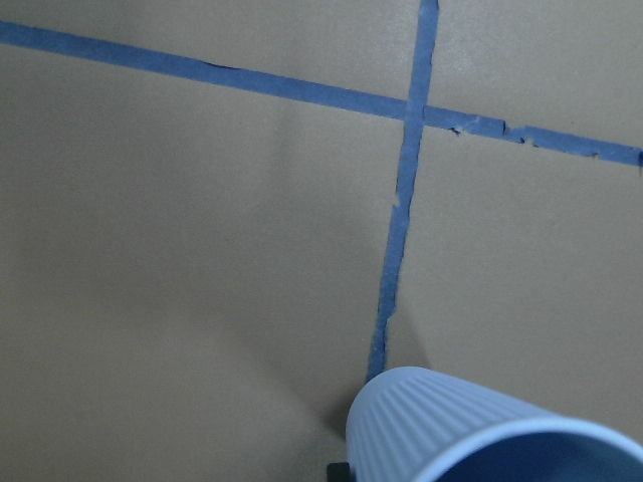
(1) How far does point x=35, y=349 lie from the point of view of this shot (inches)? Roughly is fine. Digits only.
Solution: 8
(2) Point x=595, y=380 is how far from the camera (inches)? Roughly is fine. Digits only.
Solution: 10
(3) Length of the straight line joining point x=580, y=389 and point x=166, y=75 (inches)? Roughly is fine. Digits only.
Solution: 10
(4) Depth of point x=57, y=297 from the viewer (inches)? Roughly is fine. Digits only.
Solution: 8
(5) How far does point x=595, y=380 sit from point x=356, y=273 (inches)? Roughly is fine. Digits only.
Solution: 5
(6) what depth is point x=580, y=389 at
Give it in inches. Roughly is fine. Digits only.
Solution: 10
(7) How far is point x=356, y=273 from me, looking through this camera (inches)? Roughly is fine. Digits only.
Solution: 9
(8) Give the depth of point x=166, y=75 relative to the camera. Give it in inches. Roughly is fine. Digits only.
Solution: 8
